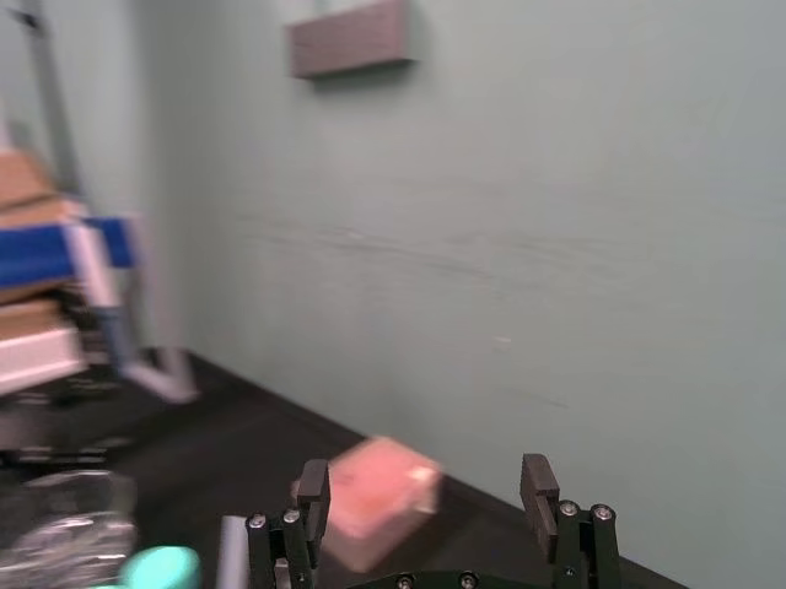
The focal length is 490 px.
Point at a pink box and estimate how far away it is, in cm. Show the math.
Pixel: (383, 484)
Edge pixels: (338, 457), (407, 535)
Span in the image = √((407 − 338)² + (535 − 457)²) = 104 px
Real span ≈ 10.0 cm
Distance from the camera = focal length × real span ÷ span in the image = 490 × 10.0 ÷ 104 = 47.1 cm
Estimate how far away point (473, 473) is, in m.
0.904
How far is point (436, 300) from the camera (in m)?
0.853
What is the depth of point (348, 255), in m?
0.960
